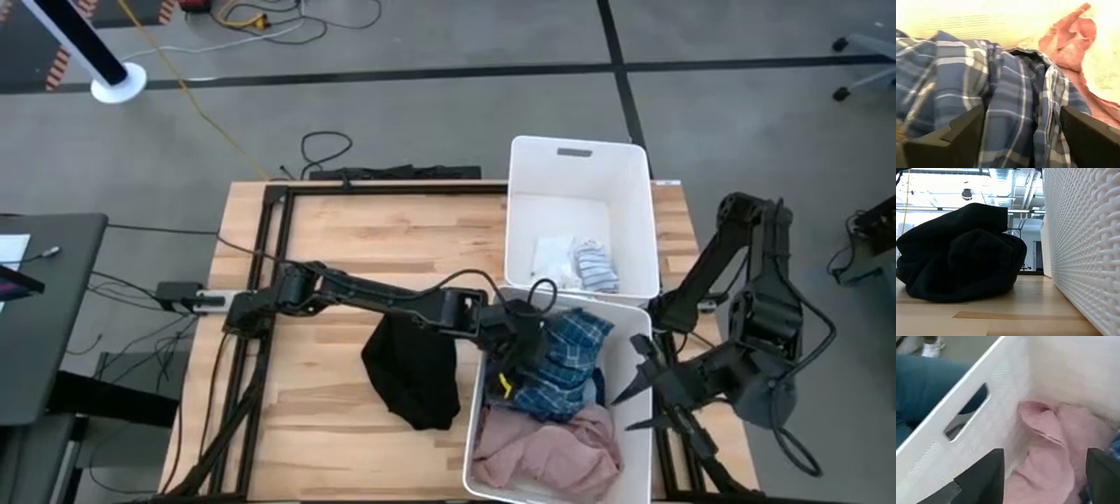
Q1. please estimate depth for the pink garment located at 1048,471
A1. 32.8 centimeters

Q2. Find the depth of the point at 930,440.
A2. 26.4 centimeters

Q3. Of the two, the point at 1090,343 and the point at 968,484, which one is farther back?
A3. the point at 1090,343

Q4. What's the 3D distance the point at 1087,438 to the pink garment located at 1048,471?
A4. 7.4 centimeters

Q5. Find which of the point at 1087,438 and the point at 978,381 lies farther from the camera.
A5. the point at 1087,438

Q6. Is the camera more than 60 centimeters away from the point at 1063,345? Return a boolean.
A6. false

